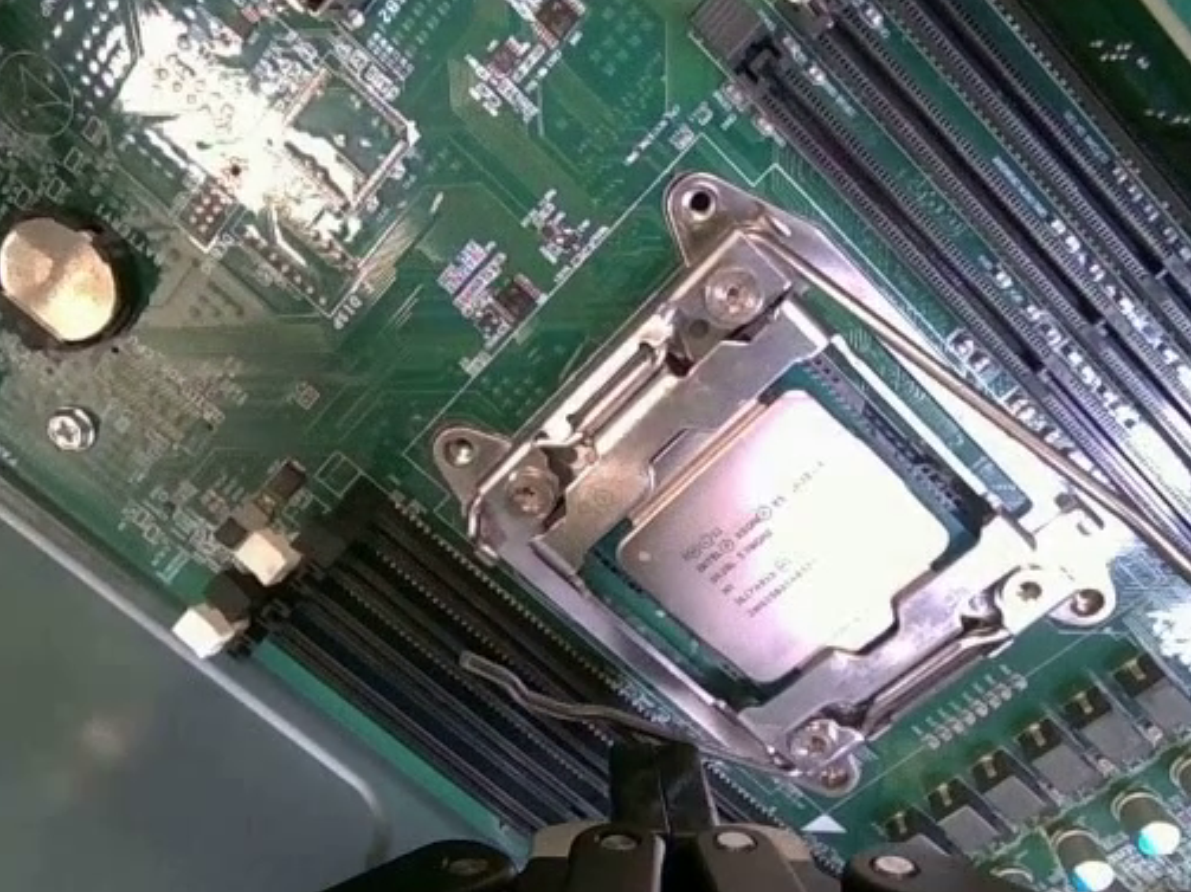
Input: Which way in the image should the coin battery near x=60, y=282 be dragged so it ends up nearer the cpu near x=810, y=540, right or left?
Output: right
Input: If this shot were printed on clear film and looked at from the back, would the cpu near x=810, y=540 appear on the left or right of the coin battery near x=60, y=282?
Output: left
